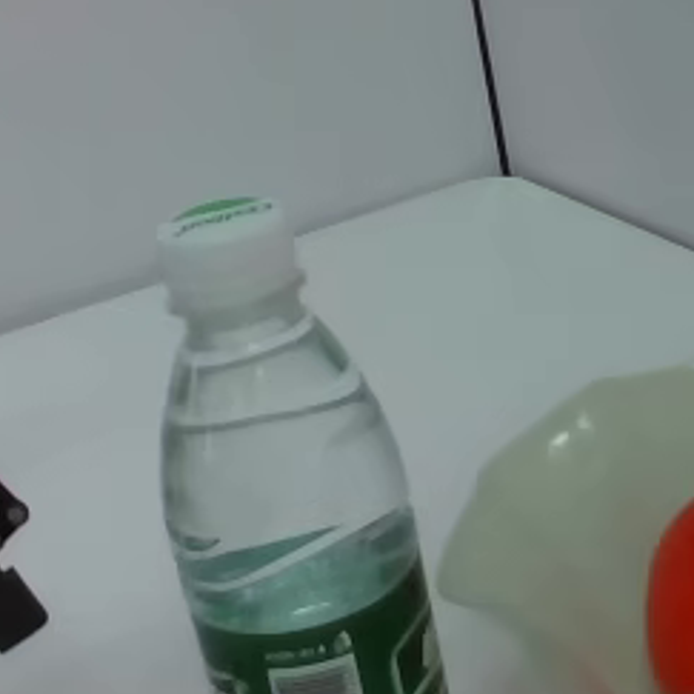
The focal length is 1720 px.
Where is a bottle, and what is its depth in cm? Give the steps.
Pixel: (289, 518)
Opposite edges: (179, 568), (414, 519)
Span in pixels = √((414 − 179)² + (568 − 519)²) = 240 px
Physical span ≈ 5.8 cm
Depth = focal length × physical span / span in pixels = 1720 × 5.8 / 240 = 41.6 cm
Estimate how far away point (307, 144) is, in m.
0.919
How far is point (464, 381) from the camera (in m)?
0.719
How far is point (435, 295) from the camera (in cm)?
81.1
